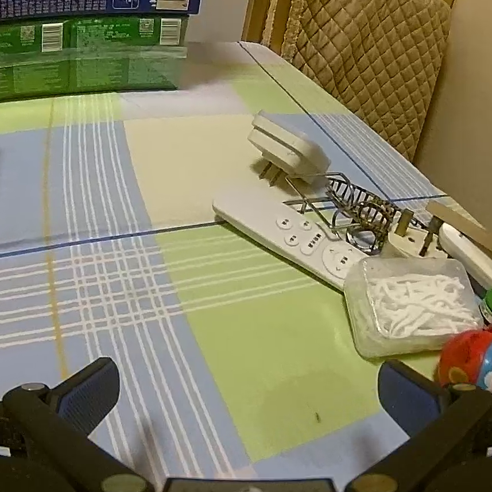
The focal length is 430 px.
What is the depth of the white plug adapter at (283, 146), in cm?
36.3
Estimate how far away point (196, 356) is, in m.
0.231
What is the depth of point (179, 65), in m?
0.460
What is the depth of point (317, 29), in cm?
65.4
